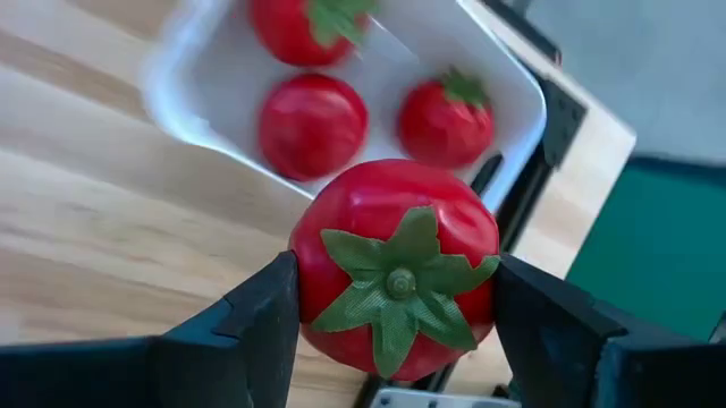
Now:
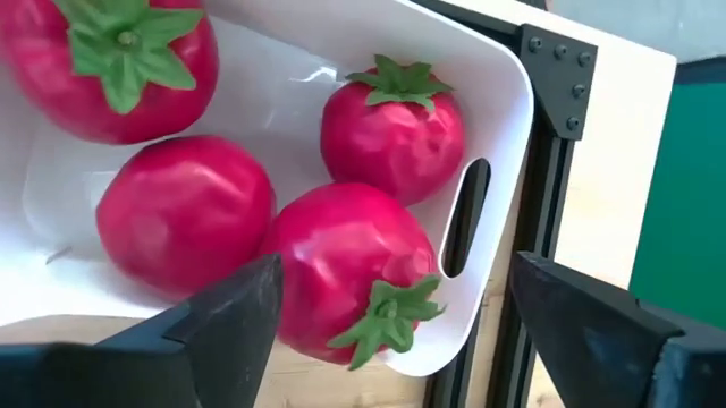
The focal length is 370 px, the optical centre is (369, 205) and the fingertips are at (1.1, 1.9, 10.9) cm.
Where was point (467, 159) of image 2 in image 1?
[490, 151]
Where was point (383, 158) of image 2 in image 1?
[444, 134]
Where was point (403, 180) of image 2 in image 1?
[451, 151]
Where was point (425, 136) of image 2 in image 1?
[473, 129]
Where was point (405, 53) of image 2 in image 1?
[468, 67]
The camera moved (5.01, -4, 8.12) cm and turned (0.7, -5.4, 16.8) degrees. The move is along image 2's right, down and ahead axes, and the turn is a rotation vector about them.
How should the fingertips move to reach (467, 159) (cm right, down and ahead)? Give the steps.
Match in image 1: (490, 151)
Lens distortion: small
With the camera's turn undone = (490, 151) rotated by (-0.7, 5.4, -16.8) degrees = (508, 115)
Parallax in y = 115 - 159 = -44 px
Pixels from centre = 115 - 205 = -90 px
Depth = (focal length * move down - pixels from centre * move ahead) / parallax = (370 * (-4) - (-90) * 8.12) / (-44) = (-1480 - (-730.8)) / (-44) = -749.2 / (-44) = 17.0 cm
Right of the camera = (x - centre x) * depth / focal length = (467 - 369) * 17.0 / 370 = 4.5 cm
Down from the camera = (y - centre y) * depth / focal length = (159 - 205) * 17.0 / 370 = -2.1 cm
Offset = (right, down, depth) - fingertips = (4.5, -2.1, 17.0) - (1.1, 1.9, 10.9) = (3.4, -4.0, 6.1) cm
Would the fingertips close on that exact spot? no
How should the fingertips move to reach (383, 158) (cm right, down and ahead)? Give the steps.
Match in image 1: (444, 134)
Lens distortion: small
With the camera's turn undone = (444, 134) rotated by (-0.7, 5.4, -16.8) degrees = (457, 113)
Parallax in x = 457 - 383 = 74 px
Pixels from centre = 457 - 369 = 88 px
Depth = (focal length * move right - pixels from centre * move ahead) / parallax = (370 * 5.01 - 88 * 8.12) / 74 = (1853.7 - 714.56) / 74 = 1139.14 / 74 = 15.4 cm
Right of the camera = (x - centre x) * depth / focal length = (383 - 369) * 15.4 / 370 = 0.6 cm
Down from the camera = (y - centre y) * depth / focal length = (158 - 205) * 15.4 / 370 = -2.0 cm
Offset = (right, down, depth) - fingertips = (0.6, -2.0, 15.4) - (1.1, 1.9, 10.9) = (-0.5, -3.9, 4.5) cm
Would the fingertips close on that exact spot? no
